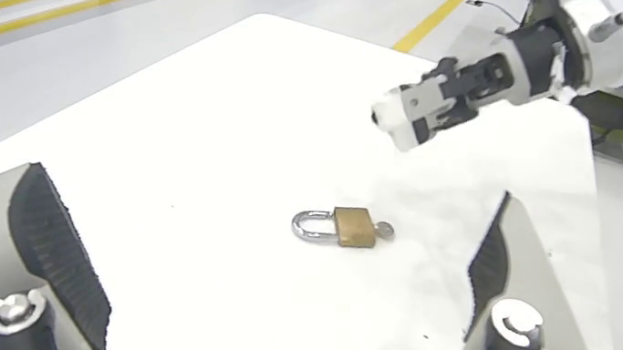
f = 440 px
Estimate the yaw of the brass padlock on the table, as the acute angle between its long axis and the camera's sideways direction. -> 2 degrees
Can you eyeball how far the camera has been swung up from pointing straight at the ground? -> 52 degrees
